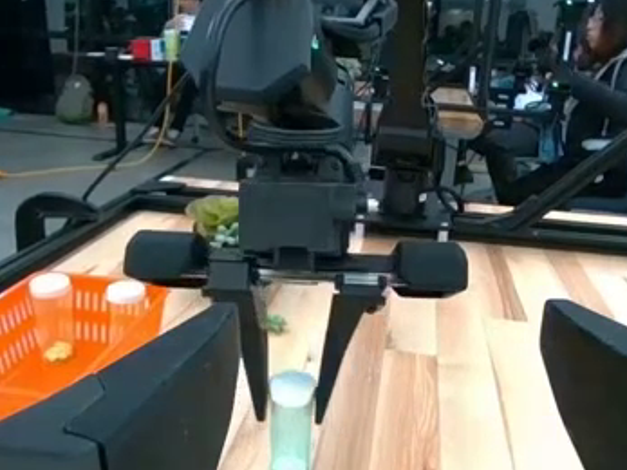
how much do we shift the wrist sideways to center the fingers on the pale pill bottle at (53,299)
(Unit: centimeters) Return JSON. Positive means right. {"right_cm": -22.1}
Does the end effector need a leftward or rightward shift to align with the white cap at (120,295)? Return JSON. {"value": "left"}
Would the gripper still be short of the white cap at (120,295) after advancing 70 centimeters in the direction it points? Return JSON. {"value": false}
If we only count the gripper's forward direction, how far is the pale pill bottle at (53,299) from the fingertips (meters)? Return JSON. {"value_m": 0.281}
